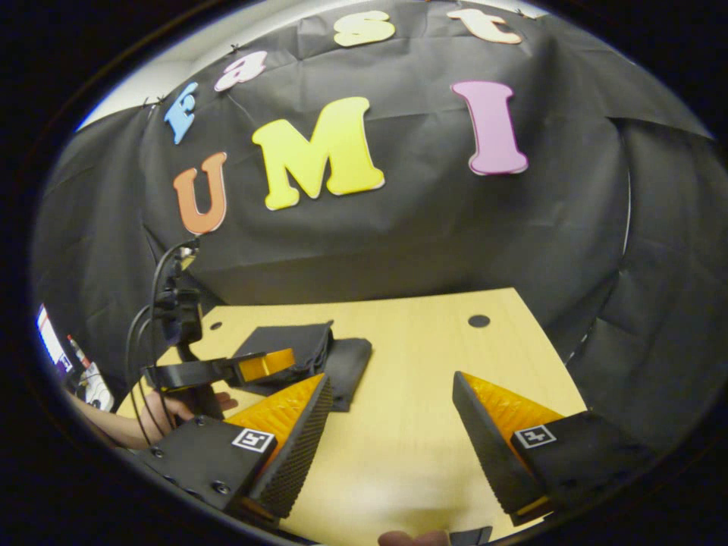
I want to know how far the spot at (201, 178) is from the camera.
0.52 meters.

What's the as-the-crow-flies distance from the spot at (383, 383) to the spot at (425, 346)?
approx 0.13 meters

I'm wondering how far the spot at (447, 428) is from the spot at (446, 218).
Looks like 0.46 meters.

